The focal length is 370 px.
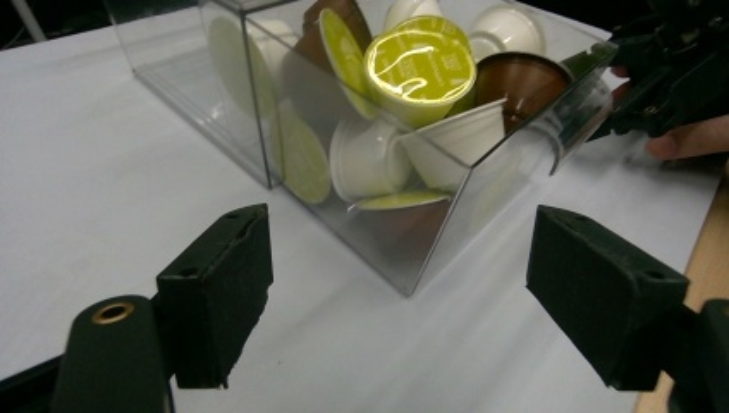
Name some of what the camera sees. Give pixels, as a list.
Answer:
- yellow foil capsule (420, 66)

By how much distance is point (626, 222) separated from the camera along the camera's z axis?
32.0 cm

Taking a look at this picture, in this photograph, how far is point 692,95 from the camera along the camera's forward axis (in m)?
0.297

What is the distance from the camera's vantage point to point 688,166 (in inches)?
14.89
